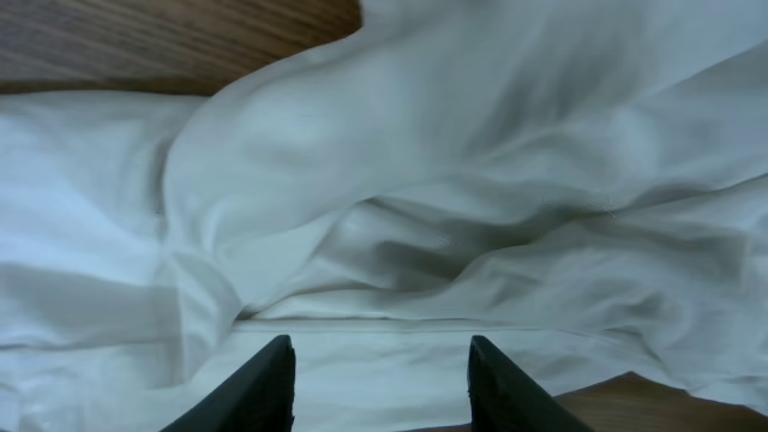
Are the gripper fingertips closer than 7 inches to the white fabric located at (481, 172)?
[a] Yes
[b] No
[a]

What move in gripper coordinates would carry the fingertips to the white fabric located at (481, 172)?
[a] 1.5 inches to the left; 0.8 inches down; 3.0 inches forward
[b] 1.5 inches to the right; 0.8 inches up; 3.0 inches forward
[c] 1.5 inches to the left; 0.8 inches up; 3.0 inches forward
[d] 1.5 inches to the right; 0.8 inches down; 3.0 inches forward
[b]

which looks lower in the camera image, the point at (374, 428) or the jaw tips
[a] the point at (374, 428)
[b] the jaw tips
[a]

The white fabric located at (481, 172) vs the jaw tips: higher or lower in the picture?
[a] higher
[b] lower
[a]

